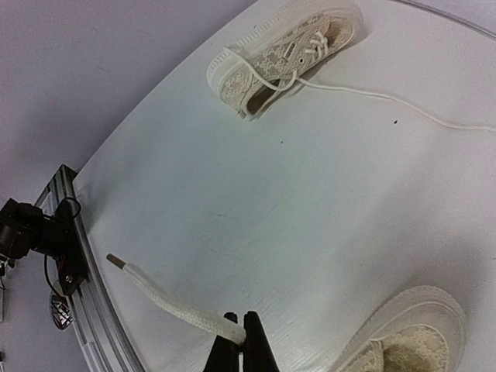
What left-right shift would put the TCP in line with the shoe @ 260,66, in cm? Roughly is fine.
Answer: 2 cm to the right, approximately.
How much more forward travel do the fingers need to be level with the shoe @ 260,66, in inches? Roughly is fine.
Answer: Roughly 11 in ahead of the tips.
